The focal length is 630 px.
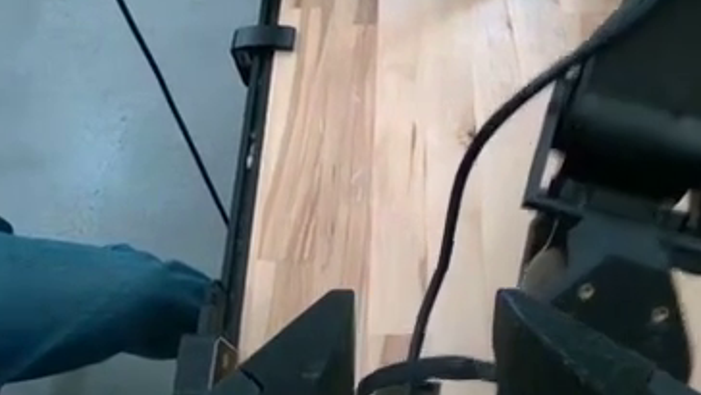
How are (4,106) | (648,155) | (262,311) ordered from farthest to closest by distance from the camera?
(4,106)
(262,311)
(648,155)

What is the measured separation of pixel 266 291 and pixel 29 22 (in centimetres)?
152.1

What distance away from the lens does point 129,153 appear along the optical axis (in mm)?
1450

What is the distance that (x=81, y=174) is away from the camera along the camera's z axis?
143.6 centimetres

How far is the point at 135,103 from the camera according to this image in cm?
151.7

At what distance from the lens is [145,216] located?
1.369m

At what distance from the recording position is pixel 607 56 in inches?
10.11

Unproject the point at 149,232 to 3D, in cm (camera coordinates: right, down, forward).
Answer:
(-42.8, 7.5, 135.0)

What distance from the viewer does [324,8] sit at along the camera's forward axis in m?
0.620

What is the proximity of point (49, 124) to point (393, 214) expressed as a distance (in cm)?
126.8

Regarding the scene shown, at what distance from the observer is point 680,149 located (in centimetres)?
24.5

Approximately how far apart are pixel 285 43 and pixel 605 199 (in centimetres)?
40.8

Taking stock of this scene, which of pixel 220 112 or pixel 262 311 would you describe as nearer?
pixel 262 311

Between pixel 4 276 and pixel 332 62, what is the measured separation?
35.1 cm

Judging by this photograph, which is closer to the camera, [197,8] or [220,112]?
[220,112]

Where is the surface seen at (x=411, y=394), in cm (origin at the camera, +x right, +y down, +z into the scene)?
(3.0, 9.6, 30.4)

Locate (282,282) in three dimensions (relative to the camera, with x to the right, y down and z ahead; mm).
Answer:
(-53, 66, 487)

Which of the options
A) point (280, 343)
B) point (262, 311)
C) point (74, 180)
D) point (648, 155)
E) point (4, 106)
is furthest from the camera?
point (4, 106)

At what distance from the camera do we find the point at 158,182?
1.406 m

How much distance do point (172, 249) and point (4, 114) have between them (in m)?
0.593

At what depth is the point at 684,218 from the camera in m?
0.252

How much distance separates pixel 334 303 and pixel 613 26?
0.211 m
